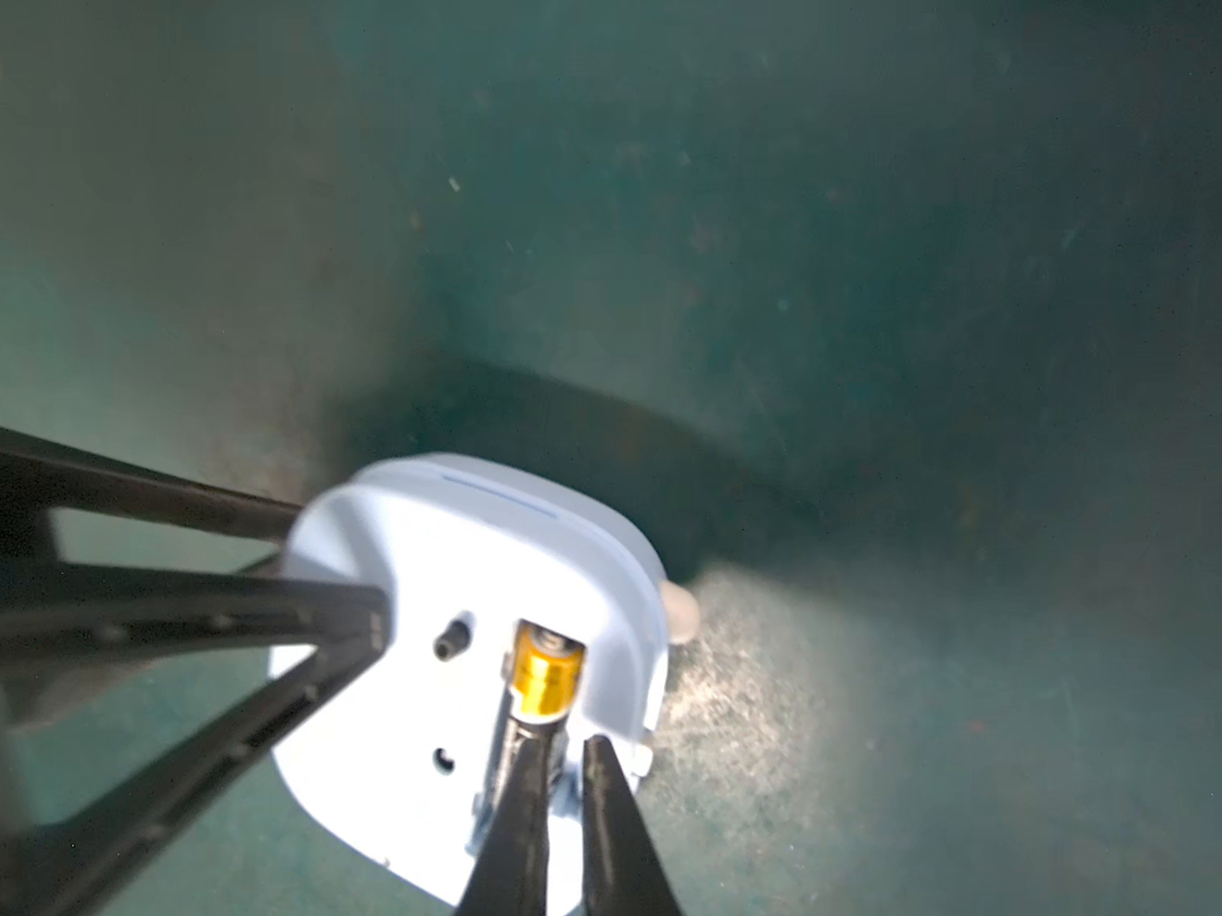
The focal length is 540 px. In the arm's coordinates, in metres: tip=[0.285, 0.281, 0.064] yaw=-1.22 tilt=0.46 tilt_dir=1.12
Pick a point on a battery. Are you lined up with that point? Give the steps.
Battery: pixel (546, 655)
Spot straight below the gripper: (569, 741)
Error right in the image ≈ -0.005 m
Error up in the image ≈ 0.016 m
Image right, in the arm's axes = (cos(yaw), sin(yaw)) = (cos(-1.22), sin(-1.22)) = (0.344, -0.939)
Image up, in the arm's axes = (-sin(yaw), cos(yaw)) = (0.939, 0.344)
Move = error right · image right + error up · image up = -0.005 · (0.344, -0.939) + 0.016 · (0.939, 0.344) = (0.013, 0.010) m
Target = tip + move = (0.285, 0.281) + (0.013, 0.010) = (0.298, 0.291) m
Length of the move = √(0.013² + 0.010²) = 0.016 m
Lined up (within 0.02 m)? 0.016 < 0.02, so yes
